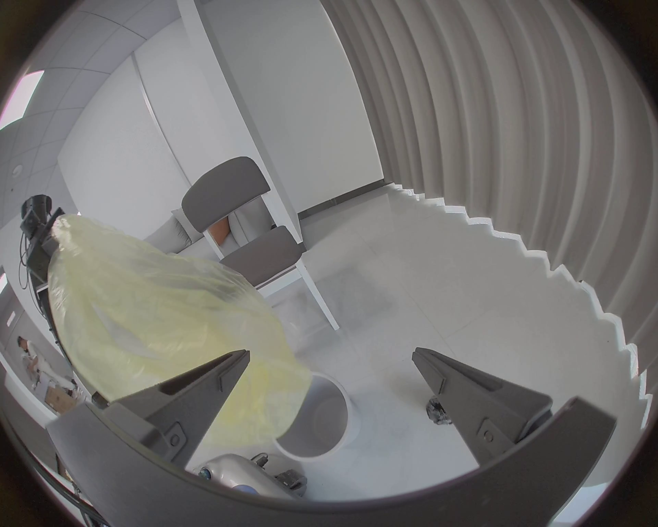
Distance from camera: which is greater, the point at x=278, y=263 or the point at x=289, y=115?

point at x=289, y=115

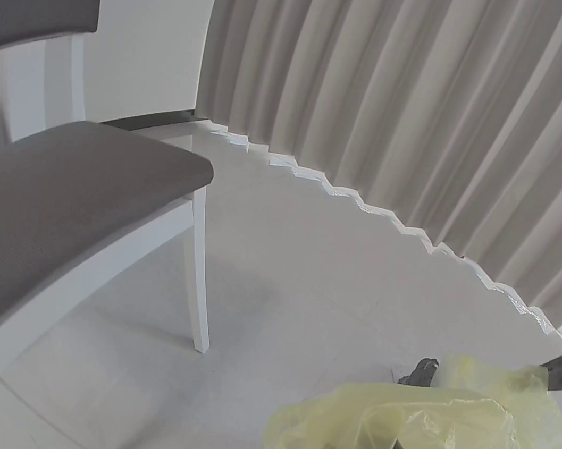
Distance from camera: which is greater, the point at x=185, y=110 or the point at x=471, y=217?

point at x=185, y=110

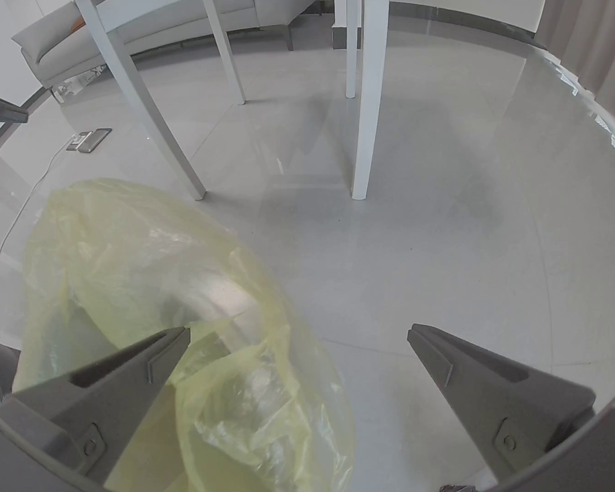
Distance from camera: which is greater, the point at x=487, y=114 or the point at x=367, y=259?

point at x=487, y=114

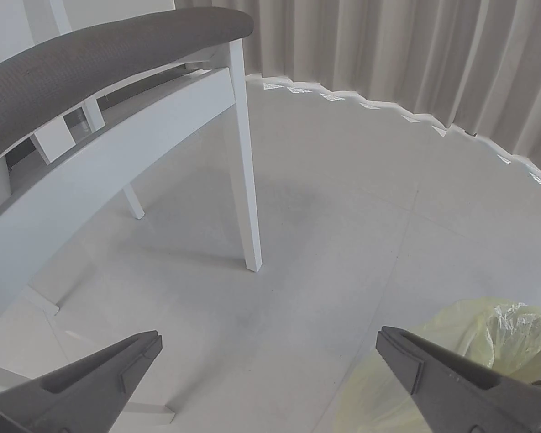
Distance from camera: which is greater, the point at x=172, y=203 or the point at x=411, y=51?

point at x=411, y=51

